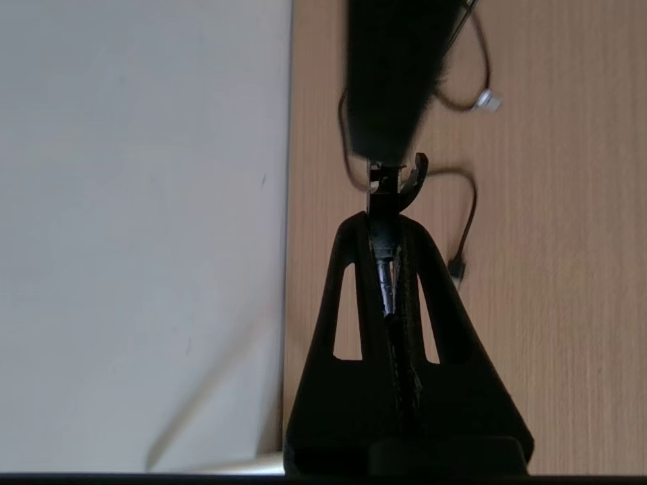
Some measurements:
Q: How far are the spot at pixel (561, 151) and the spot at pixel (205, 450) from each other?
[A] 71 mm [B] 213 mm [C] 369 mm [D] 123 mm
A: C
Q: The spot at pixel (561, 151) — depth?
[A] 304 mm [B] 78 mm [C] 154 mm [D] 40 mm
A: A
Q: How far is the spot at pixel (255, 27) beyond the spot at pixel (77, 54) as seen from the camera?
[A] 134 mm [B] 452 mm [C] 246 mm [D] 832 mm
A: A
Q: Of the two, the spot at pixel (205, 450) and the spot at pixel (88, 163), which is closest to the camera?
[A] the spot at pixel (205, 450) [B] the spot at pixel (88, 163)
A: B
Q: Give the depth of the spot at pixel (464, 185) relative to the camera.
[A] 160 mm [B] 345 mm
A: B
Q: How far is the spot at pixel (114, 407) from where the picture was taken?
[A] 68 mm [B] 314 mm [C] 146 mm [D] 676 mm
A: B
